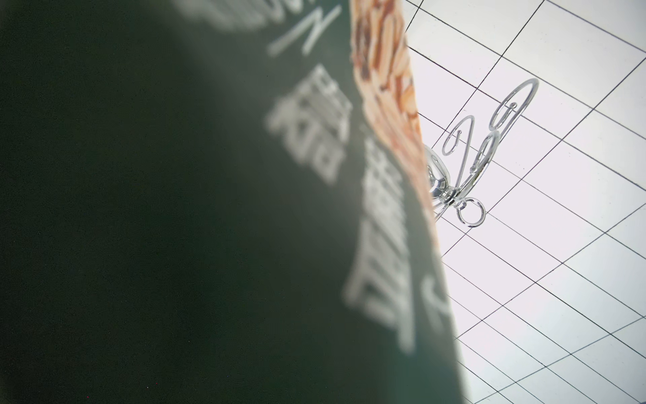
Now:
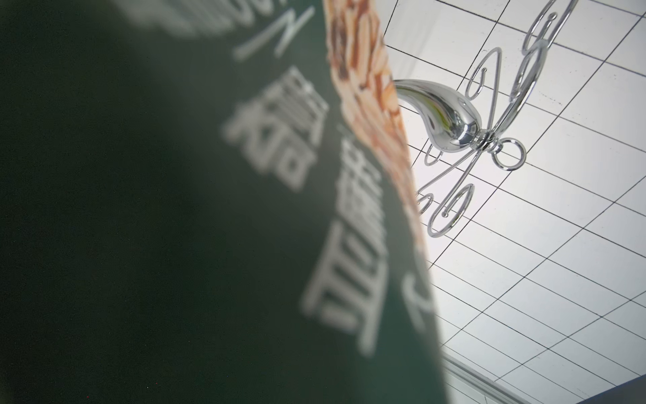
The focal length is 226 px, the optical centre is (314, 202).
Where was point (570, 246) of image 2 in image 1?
[523, 297]
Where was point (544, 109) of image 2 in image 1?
[510, 171]
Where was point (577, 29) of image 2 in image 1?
[541, 110]
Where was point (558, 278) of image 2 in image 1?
[510, 325]
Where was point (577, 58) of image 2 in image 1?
[539, 134]
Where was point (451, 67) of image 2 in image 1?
[435, 120]
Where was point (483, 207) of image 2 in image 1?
[451, 249]
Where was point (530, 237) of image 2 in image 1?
[490, 283]
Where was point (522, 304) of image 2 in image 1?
[478, 346]
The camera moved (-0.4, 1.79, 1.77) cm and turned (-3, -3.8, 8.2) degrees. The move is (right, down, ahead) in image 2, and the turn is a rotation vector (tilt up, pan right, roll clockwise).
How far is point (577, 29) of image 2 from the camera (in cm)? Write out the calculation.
Match in image 1: (541, 110)
Lens distortion: small, but non-square pixels can throw off triangulation
Depth by eye ≈ 37.1 cm
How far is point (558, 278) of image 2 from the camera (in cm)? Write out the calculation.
Match in image 1: (510, 325)
Lens distortion: small, but non-square pixels can throw off triangulation
Depth by eye ≈ 54.6 cm
